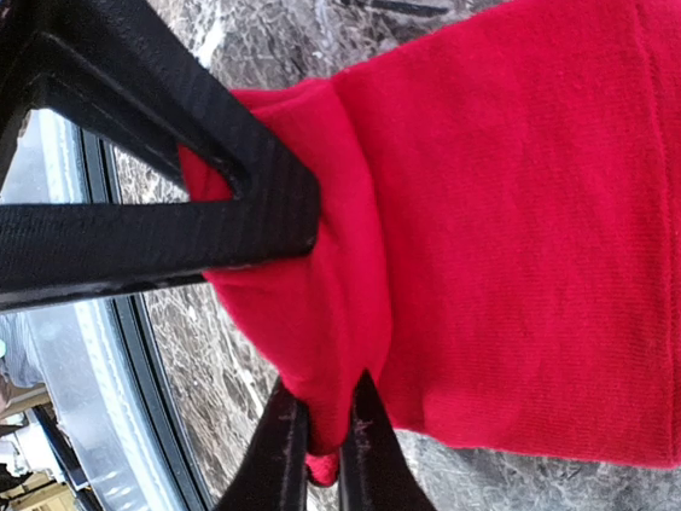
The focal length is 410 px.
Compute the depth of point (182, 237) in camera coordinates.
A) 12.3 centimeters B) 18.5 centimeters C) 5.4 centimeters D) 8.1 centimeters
C
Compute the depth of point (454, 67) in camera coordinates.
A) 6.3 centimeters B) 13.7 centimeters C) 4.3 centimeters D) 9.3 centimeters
A
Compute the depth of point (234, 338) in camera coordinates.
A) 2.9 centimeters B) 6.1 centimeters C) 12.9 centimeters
C
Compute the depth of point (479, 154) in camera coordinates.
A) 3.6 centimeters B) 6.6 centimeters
B
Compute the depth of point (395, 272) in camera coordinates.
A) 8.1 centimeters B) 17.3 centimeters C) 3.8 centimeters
A
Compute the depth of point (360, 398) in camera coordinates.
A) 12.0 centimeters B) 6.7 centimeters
B
